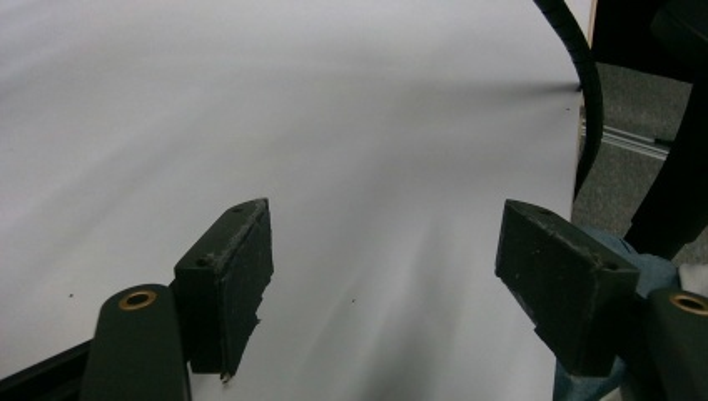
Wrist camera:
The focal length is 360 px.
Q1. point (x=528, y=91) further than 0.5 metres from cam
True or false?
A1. false

